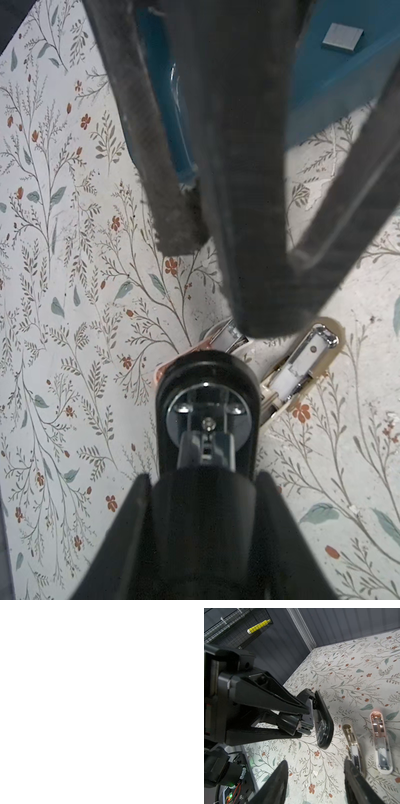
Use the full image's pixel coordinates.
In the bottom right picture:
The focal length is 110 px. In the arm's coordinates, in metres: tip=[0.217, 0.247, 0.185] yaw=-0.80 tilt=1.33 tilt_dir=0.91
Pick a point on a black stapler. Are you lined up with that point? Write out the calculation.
Black stapler: pixel (324, 723)
Where the gripper would land, going straight down: (362, 799)
Error right in the picture ~ 0.005 m, ignoring height (the point only appears left of the landing spot because of the viewpoint)
Error up in the picture ~ 0.051 m
Picture right, in the arm's axes = (cos(yaw), sin(yaw)) = (cos(-0.80), sin(-0.80)) = (0.697, -0.717)
Picture up, in the arm's axes = (-sin(yaw), cos(yaw)) = (0.717, 0.697)
Move = error right * picture right + error up * picture up = 0.005 * (0.697, -0.717) + 0.051 * (0.717, 0.697) = (0.040, 0.032) m
Goal = tip + move = (0.217, 0.247) + (0.040, 0.032) = (0.257, 0.279) m
Distance to move = sqrt(0.040**2 + 0.032**2) = 0.051 m
Lined up (within 0.02 m)? 0.051 >= 0.02, so no
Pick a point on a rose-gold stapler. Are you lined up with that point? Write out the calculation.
Rose-gold stapler: pixel (381, 740)
Where the gripper would land, going straight down: (362, 799)
Error right in the picture ~ 0.066 m
Error up in the picture ~ 0.077 m
Picture right, in the arm's axes = (cos(yaw), sin(yaw)) = (cos(-0.80), sin(-0.80)) = (0.697, -0.717)
Picture up, in the arm's axes = (-sin(yaw), cos(yaw)) = (0.717, 0.697)
Move = error right * picture right + error up * picture up = 0.066 * (0.697, -0.717) + 0.077 * (0.717, 0.697) = (0.101, 0.006) m
Goal = tip + move = (0.217, 0.247) + (0.101, 0.006) = (0.318, 0.253) m
Distance to move = sqrt(0.101**2 + 0.006**2) = 0.101 m
Lined up (within 0.02 m)? 0.101 >= 0.02, so no
